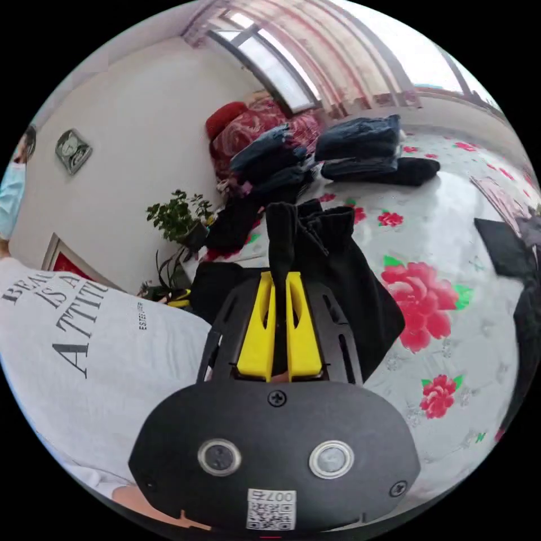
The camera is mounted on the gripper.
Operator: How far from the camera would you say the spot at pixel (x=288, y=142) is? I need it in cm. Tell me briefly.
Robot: Depth: 61.8 cm.
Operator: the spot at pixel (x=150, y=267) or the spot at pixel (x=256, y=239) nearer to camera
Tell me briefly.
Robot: The nearer one is the spot at pixel (x=256, y=239).
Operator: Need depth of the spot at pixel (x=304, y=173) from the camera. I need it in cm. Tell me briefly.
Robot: Its depth is about 67.9 cm.
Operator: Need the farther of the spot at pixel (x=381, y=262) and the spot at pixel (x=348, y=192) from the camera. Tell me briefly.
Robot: It's the spot at pixel (x=348, y=192).
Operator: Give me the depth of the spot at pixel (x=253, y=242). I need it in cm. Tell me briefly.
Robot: Around 70.1 cm.
